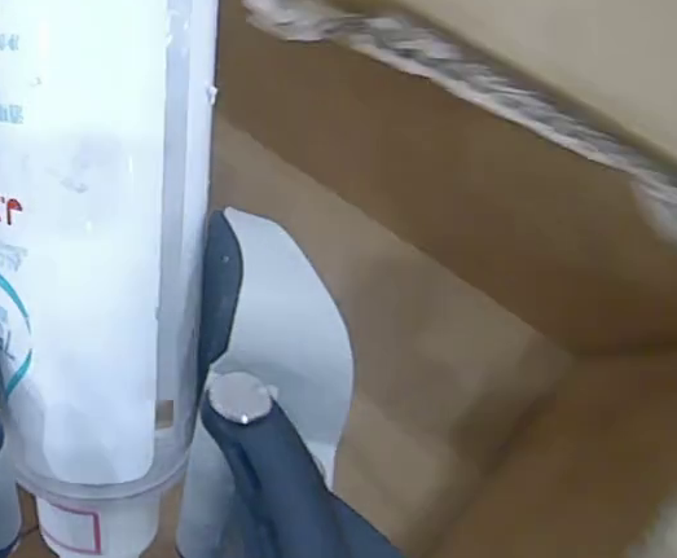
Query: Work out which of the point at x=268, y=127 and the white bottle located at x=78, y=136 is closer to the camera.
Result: the white bottle located at x=78, y=136
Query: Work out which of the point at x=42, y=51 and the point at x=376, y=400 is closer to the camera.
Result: the point at x=42, y=51
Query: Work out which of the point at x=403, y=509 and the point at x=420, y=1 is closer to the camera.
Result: the point at x=420, y=1
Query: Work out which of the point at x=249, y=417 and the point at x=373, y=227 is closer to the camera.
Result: the point at x=249, y=417
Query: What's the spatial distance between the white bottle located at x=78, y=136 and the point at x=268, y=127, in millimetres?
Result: 225 millimetres
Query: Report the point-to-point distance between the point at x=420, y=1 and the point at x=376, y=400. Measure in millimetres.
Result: 194 millimetres
